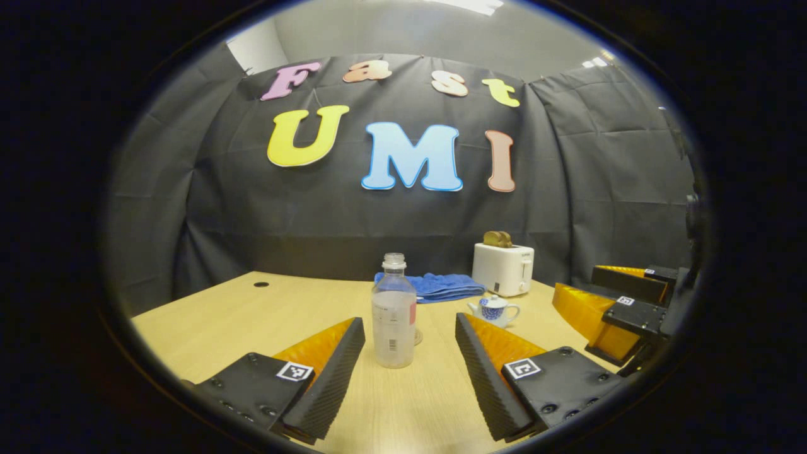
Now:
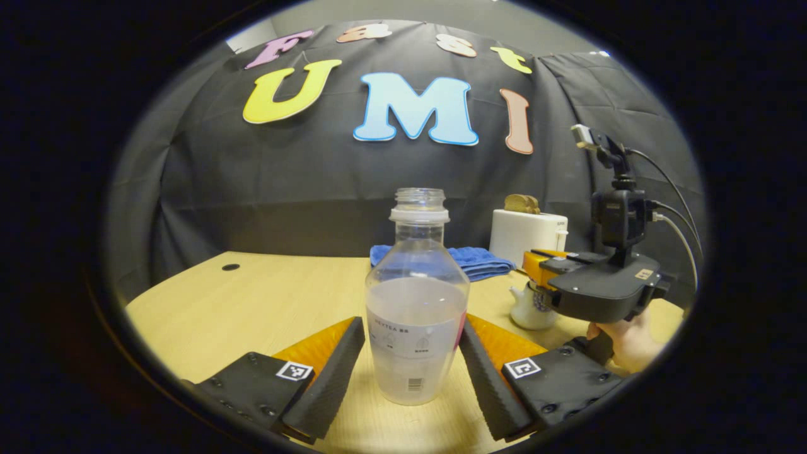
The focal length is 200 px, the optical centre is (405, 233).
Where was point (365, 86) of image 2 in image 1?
[370, 136]
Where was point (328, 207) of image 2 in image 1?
[343, 241]
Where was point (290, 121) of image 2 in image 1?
[310, 167]
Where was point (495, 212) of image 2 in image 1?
[476, 245]
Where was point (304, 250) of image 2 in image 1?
[322, 273]
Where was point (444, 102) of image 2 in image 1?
[435, 151]
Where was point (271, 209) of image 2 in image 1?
[296, 240]
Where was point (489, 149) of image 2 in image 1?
[473, 190]
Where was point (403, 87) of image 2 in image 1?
[401, 138]
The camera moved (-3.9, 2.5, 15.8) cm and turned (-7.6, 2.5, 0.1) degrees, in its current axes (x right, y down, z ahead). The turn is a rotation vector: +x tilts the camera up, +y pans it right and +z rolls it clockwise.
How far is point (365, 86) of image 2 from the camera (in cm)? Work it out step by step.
Match in image 1: (370, 136)
Lens distortion: too large to triangulate
Depth ~ 46.6 cm
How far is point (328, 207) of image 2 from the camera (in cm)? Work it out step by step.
Match in image 1: (343, 241)
Lens distortion: small
Without the rotation = (343, 241) rotated by (7.6, -2.5, -0.1) degrees = (333, 214)
Shift in y = 214 - 207 = 7 px, too small to triangulate
Depth ~ 53.3 cm
